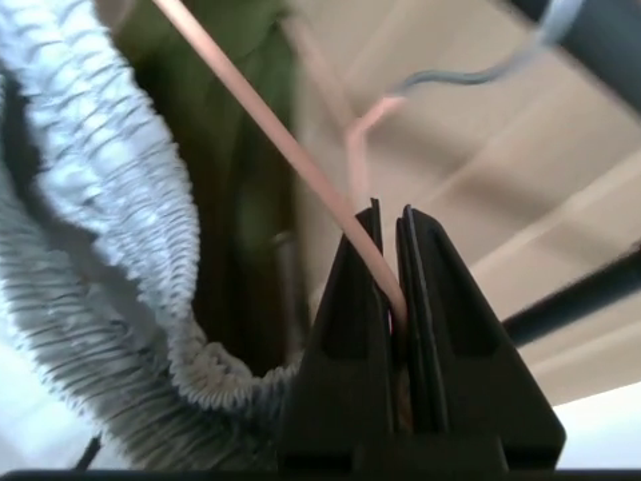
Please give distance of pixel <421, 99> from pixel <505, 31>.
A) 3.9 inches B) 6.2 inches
A)
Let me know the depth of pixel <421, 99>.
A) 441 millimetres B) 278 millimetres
A)
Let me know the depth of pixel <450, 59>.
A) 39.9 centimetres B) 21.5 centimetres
A)
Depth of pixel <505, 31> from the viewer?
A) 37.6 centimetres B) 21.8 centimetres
A)
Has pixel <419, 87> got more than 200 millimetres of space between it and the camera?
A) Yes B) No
A)
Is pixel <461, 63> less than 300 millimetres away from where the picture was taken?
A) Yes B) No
B)
